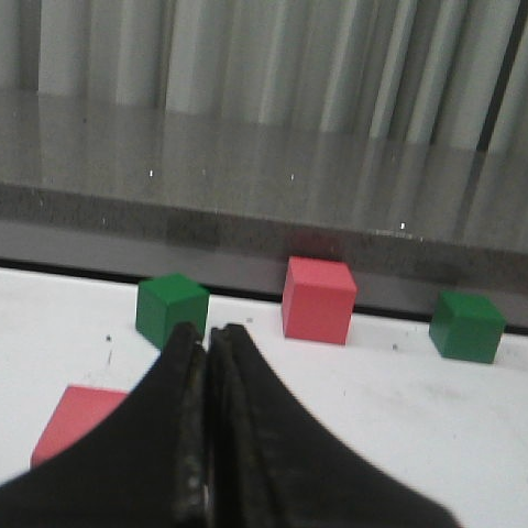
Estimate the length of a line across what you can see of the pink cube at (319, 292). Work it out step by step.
True size ≈ 8.3 cm
Edges: (313, 340), (324, 261)
Apparent size = sqrt((324 - 313)^2 + (340 - 261)^2) = 80 px
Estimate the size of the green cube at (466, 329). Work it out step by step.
True size ≈ 6.4 cm
Edges: (462, 358), (472, 295)
Apparent size = sqrt((472 - 462)^2 + (358 - 295)^2) = 64 px
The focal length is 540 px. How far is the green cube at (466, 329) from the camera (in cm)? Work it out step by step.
Depth = focal length * true size / apparent size = 540 * 6.4 / 64 = 54.0 cm
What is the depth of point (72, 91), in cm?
116.9
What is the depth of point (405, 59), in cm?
112.6
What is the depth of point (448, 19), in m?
1.08
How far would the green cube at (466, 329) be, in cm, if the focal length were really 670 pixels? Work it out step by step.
Depth = focal length * true size / apparent size = 670 * 6.4 / 64 = 67.0 cm
